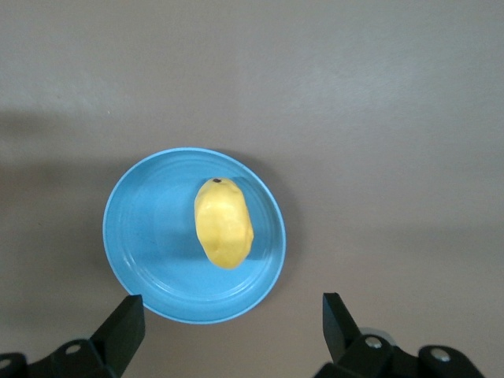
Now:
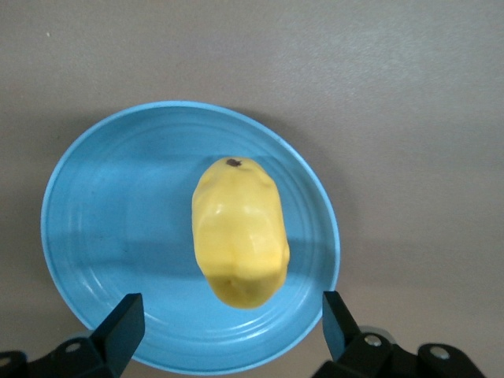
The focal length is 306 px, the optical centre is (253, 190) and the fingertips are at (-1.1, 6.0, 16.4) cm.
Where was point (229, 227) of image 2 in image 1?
[214, 215]
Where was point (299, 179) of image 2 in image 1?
[258, 189]
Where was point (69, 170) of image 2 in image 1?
[121, 192]
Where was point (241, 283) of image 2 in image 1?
[223, 247]
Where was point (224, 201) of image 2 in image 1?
[211, 201]
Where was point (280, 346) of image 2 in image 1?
[254, 300]
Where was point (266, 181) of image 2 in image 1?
[235, 190]
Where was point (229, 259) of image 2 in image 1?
[215, 233]
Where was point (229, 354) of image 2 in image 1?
[222, 310]
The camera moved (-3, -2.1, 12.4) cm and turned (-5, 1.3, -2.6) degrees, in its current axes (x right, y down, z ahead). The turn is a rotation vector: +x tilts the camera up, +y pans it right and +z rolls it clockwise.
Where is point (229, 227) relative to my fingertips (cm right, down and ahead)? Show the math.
Same point in image 1: (214, 215)
Lens distortion: small
Corrected for the turn = (214, 215) rotated by (5, -1.3, 2.6) degrees = (207, 186)
Shift in y = 186 - 227 = -41 px
Pixels from centre = 186 - 190 = -4 px
Depth = (focal length * move down - pixels from centre * move ahead) / shift = (306 * (-2.1) - (-4) * 12.4) / (-41) = (-642.6 - (-49.6)) / (-41) = -593 / (-41) = 14.5 cm
Right of the camera = (x - centre x) * depth / focal length = (229 - 253) * 14.5 / 306 = -1.1 cm
Down from the camera = (y - centre y) * depth / focal length = (227 - 190) * 14.5 / 306 = 1.8 cm
From the fingertips = (right, down, depth) - fingertips = (-1.1, 1.8, 14.5) - (-1.1, 6.0, 16.4) = (0.0, -4.2, -1.9) cm
Between the fingers? no
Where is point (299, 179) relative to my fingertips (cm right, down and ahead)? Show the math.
Same point in image 1: (258, 189)
Lens distortion: small
Corrected for the turn = (258, 189) rotated by (5, -1.3, 2.6) degrees = (252, 162)
Shift in x = 252 - 299 = -47 px
Pixels from centre = 252 - 253 = -1 px
Depth = (focal length * move right - pixels from centre * move ahead) / shift = (306 * (-3) - (-1) * 12.4) / (-47) = (-918 - (-12.4)) / (-47) = -905.6 / (-47) = 19.3 cm
Right of the camera = (x - centre x) * depth / focal length = (299 - 253) * 19.3 / 306 = 2.9 cm
Down from the camera = (y - centre y) * depth / focal length = (179 - 190) * 19.3 / 306 = -0.7 cm
From the fingertips = (right, down, depth) - fingertips = (2.9, -0.7, 19.3) - (-1.1, 6.0, 16.4) = (4.0, -6.7, 2.9) cm
Between the fingers? no
